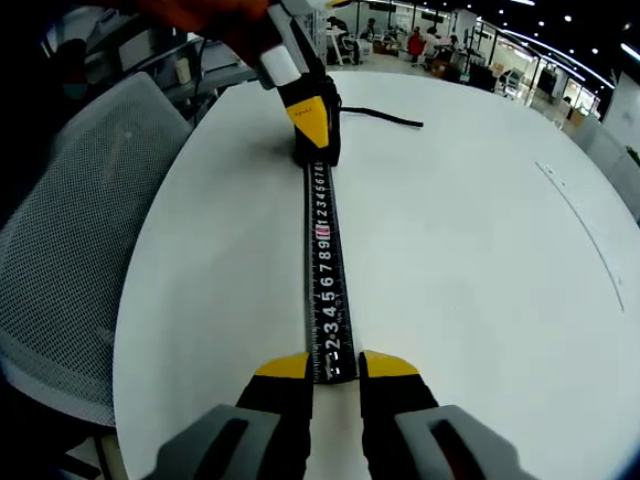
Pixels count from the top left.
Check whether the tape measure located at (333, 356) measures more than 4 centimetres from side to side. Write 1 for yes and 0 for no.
0

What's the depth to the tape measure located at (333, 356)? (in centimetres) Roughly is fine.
I'd say 11 centimetres.

